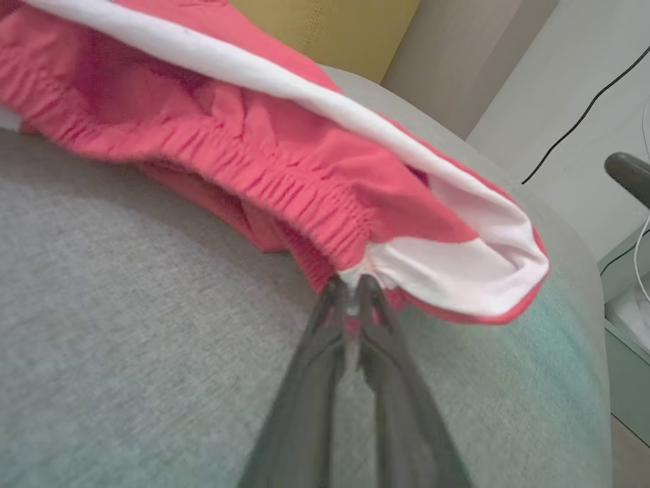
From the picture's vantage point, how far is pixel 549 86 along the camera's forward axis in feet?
2.634

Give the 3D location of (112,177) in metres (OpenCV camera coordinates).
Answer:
(-0.078, -0.024, 0.128)

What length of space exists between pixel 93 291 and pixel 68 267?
11 millimetres

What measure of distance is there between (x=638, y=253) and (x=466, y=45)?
26.12 inches

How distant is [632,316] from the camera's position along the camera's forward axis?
772mm

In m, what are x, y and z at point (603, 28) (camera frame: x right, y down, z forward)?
(0.654, -0.509, 0.721)

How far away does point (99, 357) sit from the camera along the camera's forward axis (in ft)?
0.282

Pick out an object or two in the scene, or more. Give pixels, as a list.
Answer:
- garment (221,135)

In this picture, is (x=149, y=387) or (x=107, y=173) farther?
(x=107, y=173)

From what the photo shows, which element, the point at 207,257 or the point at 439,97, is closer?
the point at 207,257

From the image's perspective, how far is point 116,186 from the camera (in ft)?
0.412

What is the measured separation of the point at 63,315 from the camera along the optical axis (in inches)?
3.49

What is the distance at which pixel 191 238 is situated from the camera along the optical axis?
0.409ft

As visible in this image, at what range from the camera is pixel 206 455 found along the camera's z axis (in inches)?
3.23

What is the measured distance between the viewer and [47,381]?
7.8 cm

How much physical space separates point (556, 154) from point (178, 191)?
987mm

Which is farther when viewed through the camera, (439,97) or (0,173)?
(439,97)
